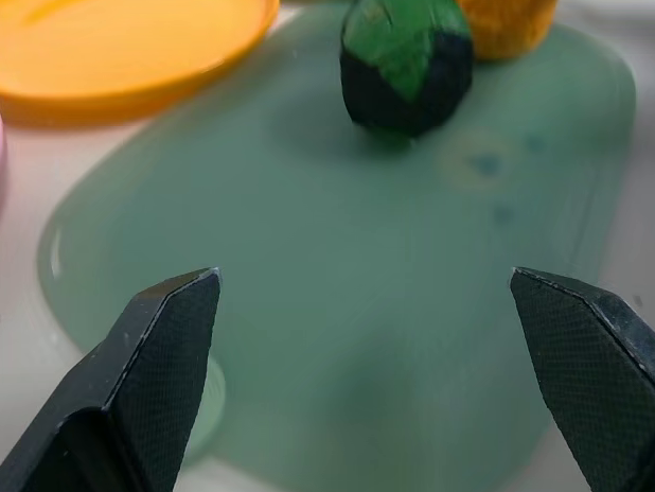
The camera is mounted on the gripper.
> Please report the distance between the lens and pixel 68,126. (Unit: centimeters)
21.5 centimeters
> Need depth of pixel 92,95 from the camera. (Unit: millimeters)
203 millimeters
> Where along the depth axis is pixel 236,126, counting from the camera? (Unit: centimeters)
21.3 centimeters
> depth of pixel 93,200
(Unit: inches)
7.2 inches
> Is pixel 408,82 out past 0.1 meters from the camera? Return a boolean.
true
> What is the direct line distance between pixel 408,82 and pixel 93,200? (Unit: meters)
0.144 meters
